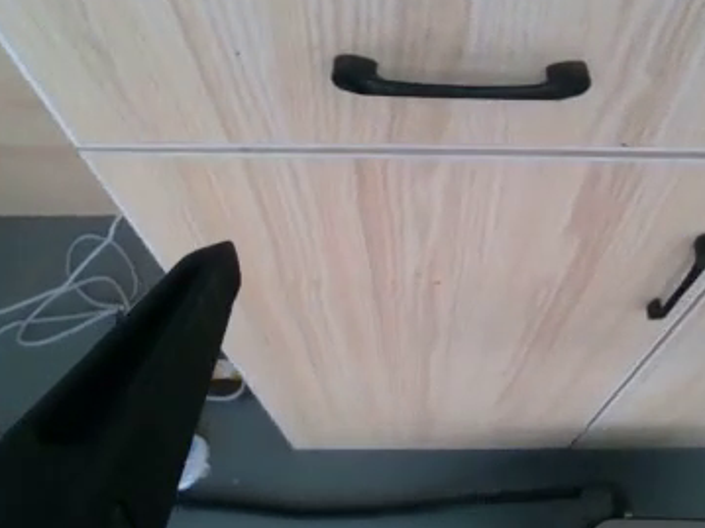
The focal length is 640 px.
1. How far is pixel x=105, y=281 from me, looking through this camera in inches?
Maybe 44.8 inches.
2. Need depth of the cabinet doors at x=407, y=297 from the camera. (in inches)
I'd estimate 20.4 inches.
3. As seen in the photo, which lies farther from the camera: pixel x=116, y=116 or pixel x=625, y=472?
Pixel x=625, y=472 is further away.
4. What's the spatial distance between pixel x=116, y=116 and pixel x=625, y=472 in inches?
Estimated: 34.5 inches.
5. How far does pixel x=460, y=295 lie from the point of view of this shot in inches?
It's 20.1 inches away.
